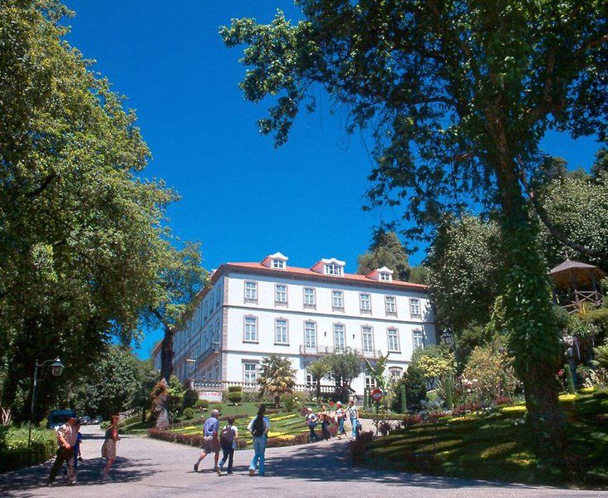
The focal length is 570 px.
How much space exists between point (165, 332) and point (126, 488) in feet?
84.5

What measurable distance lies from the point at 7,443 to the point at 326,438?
1124 centimetres

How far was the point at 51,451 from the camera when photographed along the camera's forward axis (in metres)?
19.3

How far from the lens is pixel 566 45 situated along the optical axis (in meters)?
13.7

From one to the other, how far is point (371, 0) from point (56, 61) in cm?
772

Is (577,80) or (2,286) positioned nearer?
(2,286)

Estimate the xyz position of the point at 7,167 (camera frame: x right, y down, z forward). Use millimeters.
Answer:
(-5731, -1579, 10938)

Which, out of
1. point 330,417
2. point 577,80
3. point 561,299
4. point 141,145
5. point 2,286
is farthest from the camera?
point 561,299

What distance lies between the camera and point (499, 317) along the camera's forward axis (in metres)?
16.3

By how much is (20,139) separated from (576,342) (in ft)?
81.1

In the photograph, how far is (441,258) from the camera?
1636cm

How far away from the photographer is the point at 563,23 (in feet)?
43.5

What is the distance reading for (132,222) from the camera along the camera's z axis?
1380 centimetres

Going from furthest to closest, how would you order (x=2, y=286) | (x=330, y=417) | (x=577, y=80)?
(x=330, y=417), (x=577, y=80), (x=2, y=286)

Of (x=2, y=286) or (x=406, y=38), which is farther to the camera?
(x=406, y=38)

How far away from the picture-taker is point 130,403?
47.6 metres

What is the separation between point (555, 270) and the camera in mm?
29422

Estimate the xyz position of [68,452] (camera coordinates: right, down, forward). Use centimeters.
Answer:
(-530, 459, 1277)

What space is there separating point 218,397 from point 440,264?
30.2 m

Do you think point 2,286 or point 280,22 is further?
point 280,22

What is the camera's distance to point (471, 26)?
42.6 feet

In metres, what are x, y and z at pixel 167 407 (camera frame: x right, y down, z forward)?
(-8.29, 9.60, 34.38)

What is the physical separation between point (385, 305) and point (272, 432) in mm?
31702
